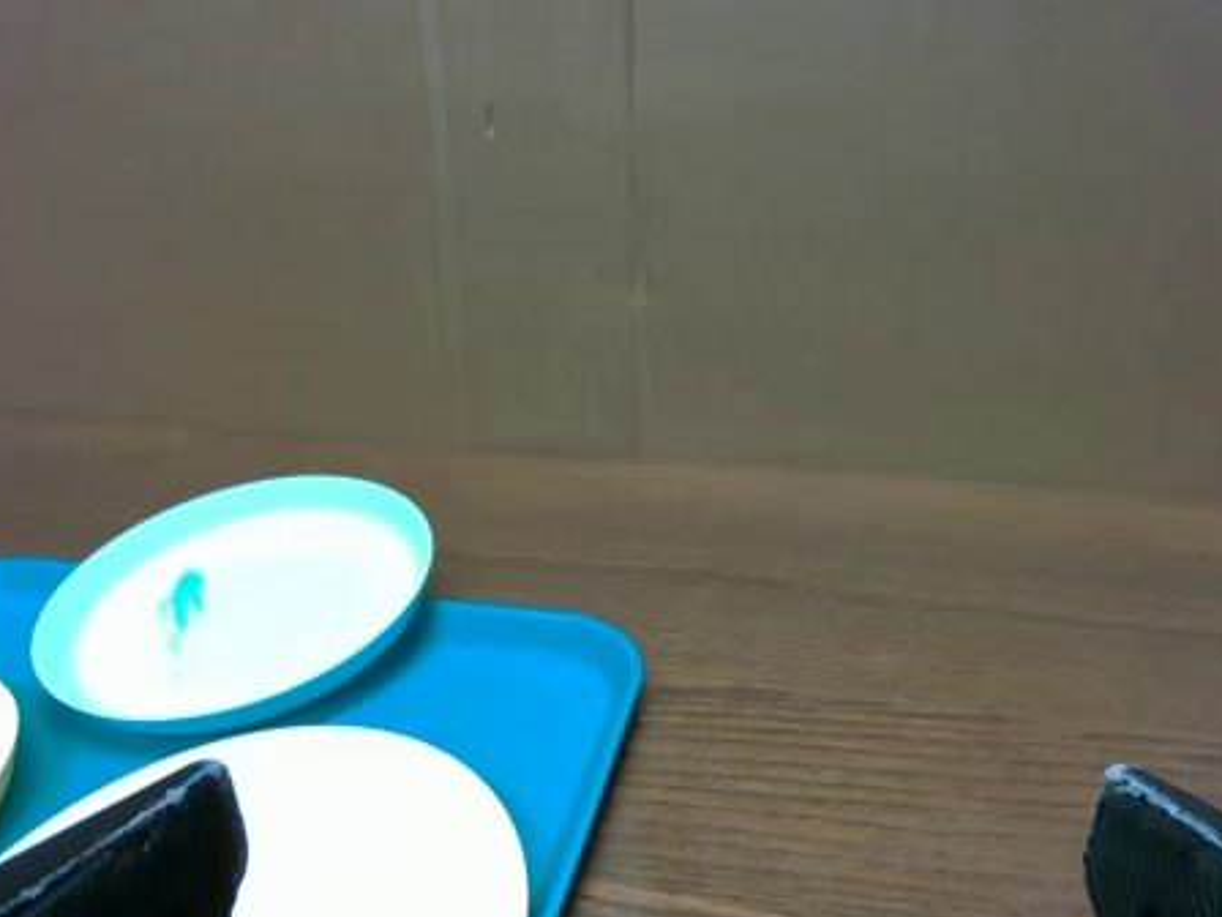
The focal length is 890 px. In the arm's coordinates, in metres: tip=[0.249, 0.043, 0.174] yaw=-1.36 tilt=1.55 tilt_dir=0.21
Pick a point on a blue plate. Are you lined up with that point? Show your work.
Blue plate: at (508, 683)
Where the gripper would land, going straight down: below the image
Error right in the image ≈ -0.075 m
Error up in the image ≈ 0.261 m
Image right, in the arm's axes = (cos(yaw), sin(yaw)) = (cos(-1.36), sin(-1.36)) = (0.209, -0.978)
Image up, in the arm's axes = (-sin(yaw), cos(yaw)) = (0.978, 0.209)
Move = error right × image right + error up × image up = -0.075 × (0.209, -0.978) + 0.261 × (0.978, 0.209) = (0.240, 0.128) m
Target = tip + move = (0.249, 0.043) + (0.240, 0.128) = (0.489, 0.171) m
Length of the move = √(0.240² + 0.128²) = 0.272 m
Lined up (within 0.02 m)? 0.272 ≥ 0.02, so no
